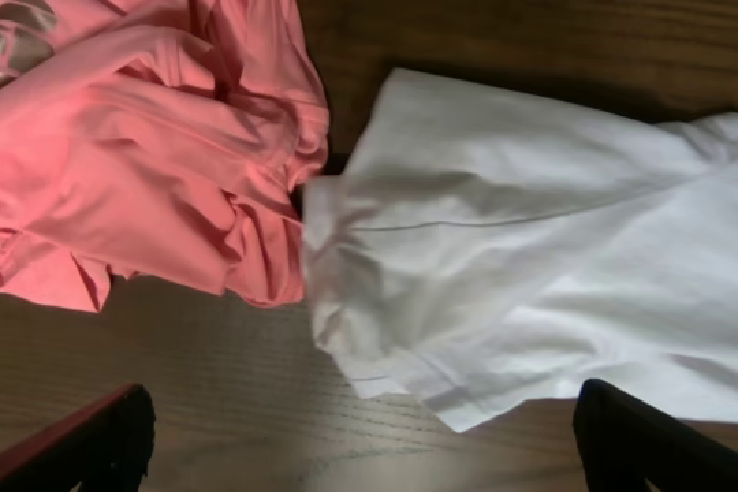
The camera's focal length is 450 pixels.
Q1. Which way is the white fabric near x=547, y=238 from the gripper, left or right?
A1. I'm going with right.

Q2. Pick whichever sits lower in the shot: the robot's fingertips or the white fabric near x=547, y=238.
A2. In the shot, the robot's fingertips appear lower than the white fabric near x=547, y=238.

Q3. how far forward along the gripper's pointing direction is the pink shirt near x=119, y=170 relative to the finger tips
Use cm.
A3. Approx. 13.5 centimetres.

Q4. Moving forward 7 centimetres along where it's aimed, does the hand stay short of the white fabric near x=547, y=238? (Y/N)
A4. Y

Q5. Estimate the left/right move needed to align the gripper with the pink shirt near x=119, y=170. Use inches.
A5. 4.4 inches to the left, more or less.

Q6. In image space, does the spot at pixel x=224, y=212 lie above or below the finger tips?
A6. In the image, the spot at pixel x=224, y=212 is above the finger tips.

